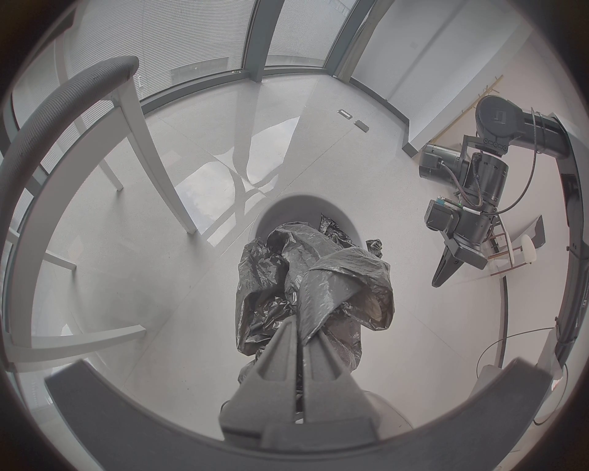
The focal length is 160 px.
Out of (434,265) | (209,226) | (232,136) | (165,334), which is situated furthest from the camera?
(434,265)

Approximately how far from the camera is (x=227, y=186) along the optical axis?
0.534 metres

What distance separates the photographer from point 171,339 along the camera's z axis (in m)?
0.311

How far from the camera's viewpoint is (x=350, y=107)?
3.886ft

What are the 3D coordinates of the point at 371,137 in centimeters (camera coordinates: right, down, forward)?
(59.4, -76.2, 103.1)

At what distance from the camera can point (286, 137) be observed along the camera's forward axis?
723 millimetres

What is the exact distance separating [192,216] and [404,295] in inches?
35.76

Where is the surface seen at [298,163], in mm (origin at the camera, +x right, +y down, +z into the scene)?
(20, -328, 674)

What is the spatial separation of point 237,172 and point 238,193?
4.07 inches

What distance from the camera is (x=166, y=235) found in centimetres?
41.2

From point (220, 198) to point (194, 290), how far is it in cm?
30.8

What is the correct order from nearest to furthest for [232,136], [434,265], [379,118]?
1. [232,136]
2. [434,265]
3. [379,118]

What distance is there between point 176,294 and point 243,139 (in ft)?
2.215

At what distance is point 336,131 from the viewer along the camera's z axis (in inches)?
35.22

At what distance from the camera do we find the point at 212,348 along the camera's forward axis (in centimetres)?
34.0

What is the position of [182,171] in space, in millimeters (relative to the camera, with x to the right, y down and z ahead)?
(-426, -249, 503)

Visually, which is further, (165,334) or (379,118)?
(379,118)

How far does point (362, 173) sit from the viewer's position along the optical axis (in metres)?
0.797

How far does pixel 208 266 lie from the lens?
1.382 feet

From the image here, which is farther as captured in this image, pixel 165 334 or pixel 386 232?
pixel 386 232

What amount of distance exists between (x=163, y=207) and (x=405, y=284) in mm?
1029

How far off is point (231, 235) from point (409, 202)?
103.1 centimetres

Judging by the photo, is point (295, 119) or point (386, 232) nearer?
point (386, 232)
